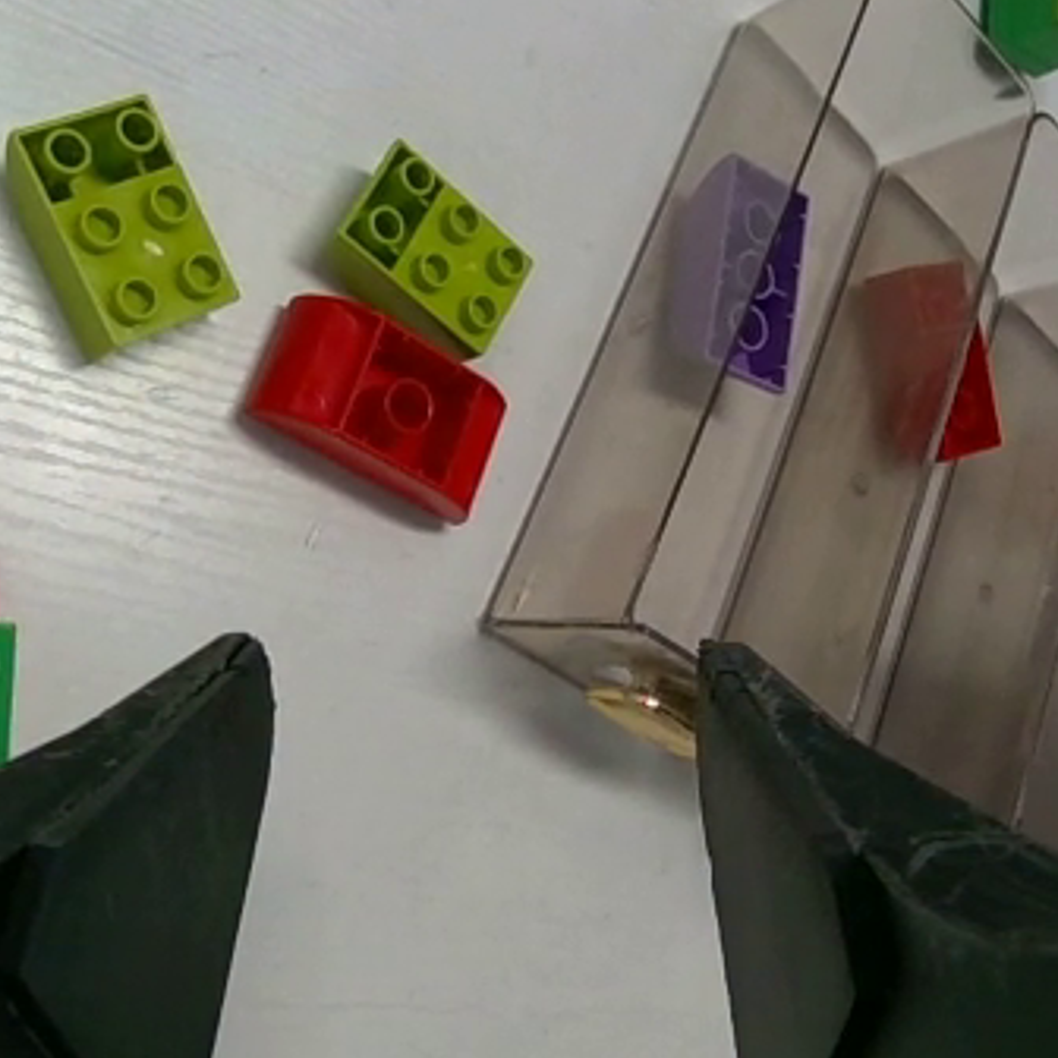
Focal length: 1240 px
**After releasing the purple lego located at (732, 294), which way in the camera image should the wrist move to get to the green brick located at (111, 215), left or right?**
left

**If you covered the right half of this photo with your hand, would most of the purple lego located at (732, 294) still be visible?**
no

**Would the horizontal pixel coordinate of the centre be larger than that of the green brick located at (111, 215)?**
yes

